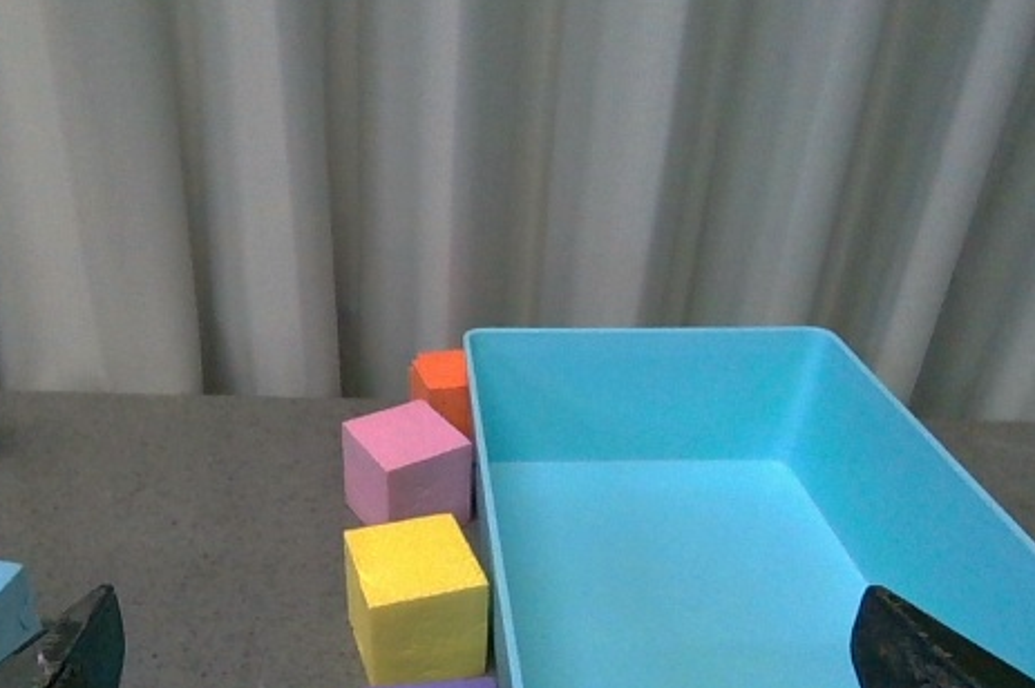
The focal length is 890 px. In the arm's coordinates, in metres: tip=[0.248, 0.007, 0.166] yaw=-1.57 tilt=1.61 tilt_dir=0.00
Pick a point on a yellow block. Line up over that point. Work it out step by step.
Yellow block: at (419, 590)
Spot straight below the gripper: below the picture
Error right in the picture ≈ -0.004 m
Error up in the picture ≈ 0.256 m
Picture right, in the arm's axes = (cos(yaw), sin(yaw)) = (cos(-1.57), sin(-1.57)) = (0.001, -1.000)
Picture up, in the arm's axes = (-sin(yaw), cos(yaw)) = (1.000, 0.001)
Move = error right * picture right + error up * picture up = -0.004 * (0.001, -1.000) + 0.256 * (1.000, 0.001) = (0.256, 0.004) m
Target = tip + move = (0.248, 0.007) + (0.256, 0.004) = (0.504, 0.011) m
Length of the move = sqrt(0.256^2 + 0.004^2) = 0.256 m
Already lined up (within 0.02 m)? 0.256 >= 0.02, so no
